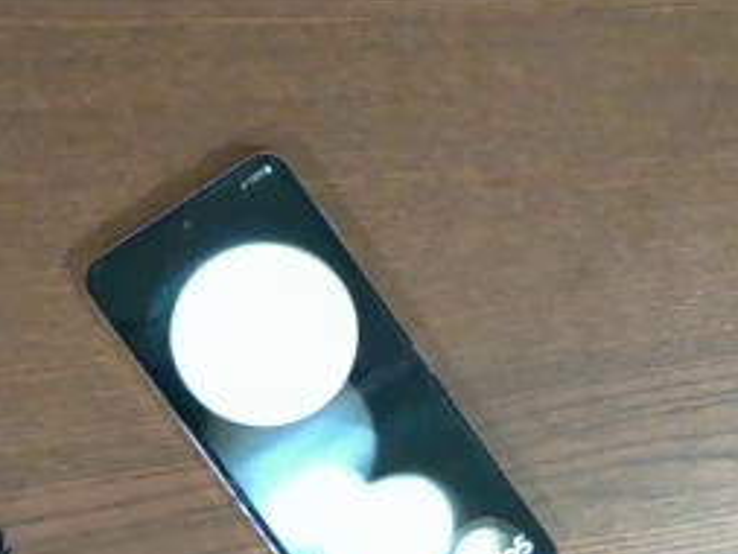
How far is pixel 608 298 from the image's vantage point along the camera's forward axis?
12.43 inches

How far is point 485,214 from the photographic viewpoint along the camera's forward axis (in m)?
0.312

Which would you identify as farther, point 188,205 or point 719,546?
point 719,546

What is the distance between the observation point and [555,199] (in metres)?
0.316

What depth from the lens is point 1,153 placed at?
297mm

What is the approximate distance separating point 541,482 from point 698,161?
12.4cm

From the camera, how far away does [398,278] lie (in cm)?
30.8

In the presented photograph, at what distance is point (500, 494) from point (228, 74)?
159 mm

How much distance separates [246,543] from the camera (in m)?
0.298

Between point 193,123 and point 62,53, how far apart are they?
44mm

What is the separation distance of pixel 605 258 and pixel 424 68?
88mm

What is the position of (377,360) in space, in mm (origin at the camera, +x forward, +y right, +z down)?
(299, 4, 26)

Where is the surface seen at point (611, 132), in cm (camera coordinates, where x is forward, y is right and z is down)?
(31.9, 8.4, -5.0)

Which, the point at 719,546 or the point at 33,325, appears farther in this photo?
the point at 719,546

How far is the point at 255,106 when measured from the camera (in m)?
0.306

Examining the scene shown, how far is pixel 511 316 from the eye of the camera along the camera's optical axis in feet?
1.022

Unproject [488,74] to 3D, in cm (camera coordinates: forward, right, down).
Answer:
(31.5, 4.1, -6.8)

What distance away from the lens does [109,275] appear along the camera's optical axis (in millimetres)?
291

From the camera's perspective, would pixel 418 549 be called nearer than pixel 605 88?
Yes

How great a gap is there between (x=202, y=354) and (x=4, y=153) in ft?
0.279

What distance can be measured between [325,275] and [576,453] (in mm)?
102
